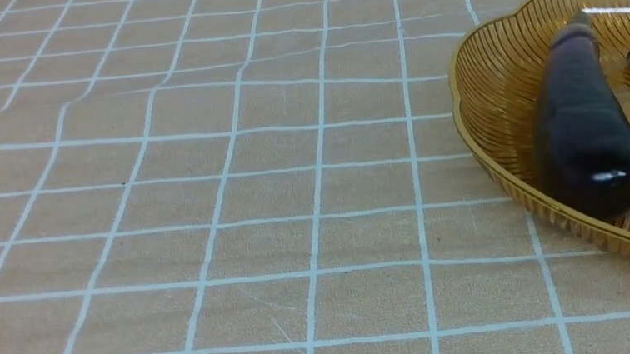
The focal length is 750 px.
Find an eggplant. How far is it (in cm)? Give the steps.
Location: (591, 167)
Edge pixels: (532, 142), (620, 106)
Apparent size = sqrt((620 - 532)**2 + (142 - 106)**2) = 95 px
Real size ~ 3.8 cm
Distance from the camera = focal length * real size / apparent size = 750 * 3.8 / 95 = 30.0 cm
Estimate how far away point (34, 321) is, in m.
0.305
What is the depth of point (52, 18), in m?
0.521
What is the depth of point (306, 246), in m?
0.326
